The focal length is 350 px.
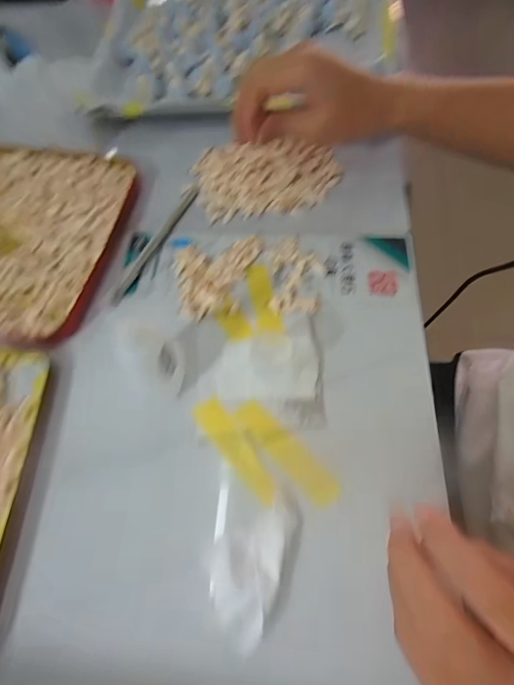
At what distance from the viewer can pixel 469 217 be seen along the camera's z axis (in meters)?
0.41

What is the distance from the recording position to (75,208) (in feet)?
1.07

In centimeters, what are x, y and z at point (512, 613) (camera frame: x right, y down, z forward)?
(9.4, 9.9, 13.0)

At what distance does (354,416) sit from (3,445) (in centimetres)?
24.3

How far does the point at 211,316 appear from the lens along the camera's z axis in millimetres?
280

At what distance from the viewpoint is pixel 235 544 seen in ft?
0.70

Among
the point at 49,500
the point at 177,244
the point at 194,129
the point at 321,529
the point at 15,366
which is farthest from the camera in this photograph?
the point at 194,129

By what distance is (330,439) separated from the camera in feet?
0.78

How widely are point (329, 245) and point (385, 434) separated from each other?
0.543 ft

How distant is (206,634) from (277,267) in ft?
0.82

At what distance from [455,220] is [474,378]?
0.601 feet

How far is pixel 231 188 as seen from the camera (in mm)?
327

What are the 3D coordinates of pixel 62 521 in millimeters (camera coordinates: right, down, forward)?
(-128, 117, 231)

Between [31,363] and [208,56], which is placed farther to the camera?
[208,56]

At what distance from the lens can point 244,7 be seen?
1.440ft

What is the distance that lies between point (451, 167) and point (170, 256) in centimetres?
29.8

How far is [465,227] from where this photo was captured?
41.5 cm

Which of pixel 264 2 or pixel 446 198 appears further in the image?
pixel 264 2

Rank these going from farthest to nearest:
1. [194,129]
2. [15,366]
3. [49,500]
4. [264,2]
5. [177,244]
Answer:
[264,2] → [194,129] → [177,244] → [15,366] → [49,500]

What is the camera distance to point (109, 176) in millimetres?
343

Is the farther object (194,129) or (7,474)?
(194,129)

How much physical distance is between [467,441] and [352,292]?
0.18 m

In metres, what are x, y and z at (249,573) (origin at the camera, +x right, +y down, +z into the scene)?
(-0.004, 0.133, 0.204)
